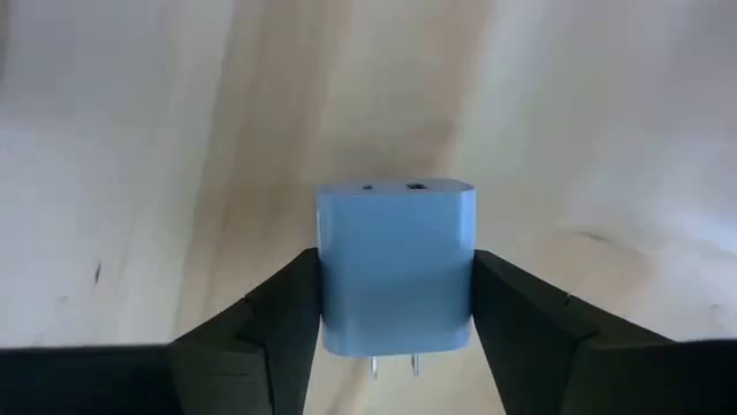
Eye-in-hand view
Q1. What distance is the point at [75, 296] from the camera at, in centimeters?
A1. About 12.8 cm.

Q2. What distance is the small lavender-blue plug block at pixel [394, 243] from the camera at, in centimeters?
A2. About 9.3 cm.

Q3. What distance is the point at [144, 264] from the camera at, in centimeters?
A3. About 12.7 cm.

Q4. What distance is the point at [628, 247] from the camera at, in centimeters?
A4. About 14.1 cm.

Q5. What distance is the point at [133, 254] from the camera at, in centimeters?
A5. About 12.6 cm.

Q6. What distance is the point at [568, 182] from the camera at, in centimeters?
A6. About 13.4 cm.

